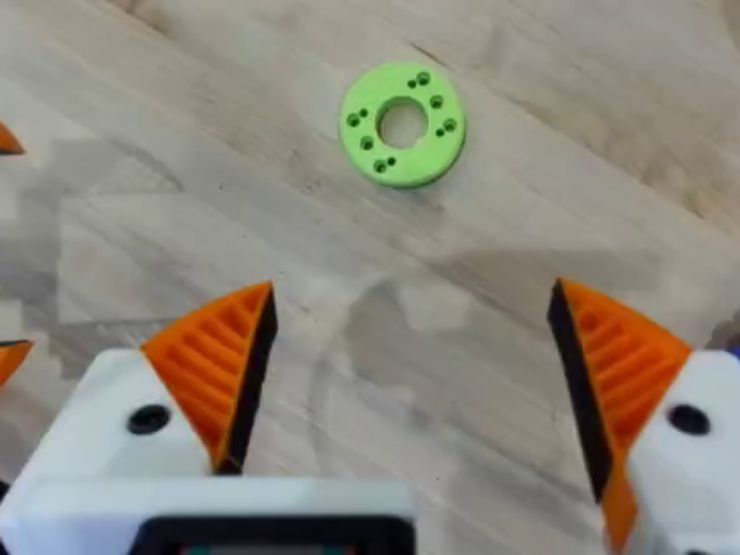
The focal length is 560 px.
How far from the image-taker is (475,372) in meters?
0.42

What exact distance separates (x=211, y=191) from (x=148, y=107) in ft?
0.26

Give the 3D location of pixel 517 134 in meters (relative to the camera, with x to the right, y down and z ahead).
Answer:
(0.109, -0.106, 0.410)

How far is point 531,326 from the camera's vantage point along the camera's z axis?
1.356 ft

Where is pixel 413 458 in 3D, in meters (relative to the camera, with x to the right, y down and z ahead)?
(0.033, 0.136, 0.425)

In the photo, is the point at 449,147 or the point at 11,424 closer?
the point at 449,147

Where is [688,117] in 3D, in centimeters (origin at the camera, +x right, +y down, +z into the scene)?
(23.3, -11.7, 39.8)

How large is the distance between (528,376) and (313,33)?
0.30 m

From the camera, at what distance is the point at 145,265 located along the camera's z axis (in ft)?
1.45

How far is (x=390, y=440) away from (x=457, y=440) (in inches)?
1.96

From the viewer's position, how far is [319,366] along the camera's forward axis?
430 millimetres

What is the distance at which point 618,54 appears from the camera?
401mm

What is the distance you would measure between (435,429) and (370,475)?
0.198 ft

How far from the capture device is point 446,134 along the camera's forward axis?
395 mm

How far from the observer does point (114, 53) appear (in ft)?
1.44

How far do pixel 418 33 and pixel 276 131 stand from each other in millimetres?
129

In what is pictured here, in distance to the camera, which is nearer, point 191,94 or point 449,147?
point 449,147

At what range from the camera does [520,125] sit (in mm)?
410

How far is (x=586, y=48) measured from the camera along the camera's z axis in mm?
403

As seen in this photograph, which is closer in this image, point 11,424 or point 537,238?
point 537,238

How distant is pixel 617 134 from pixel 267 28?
0.892ft
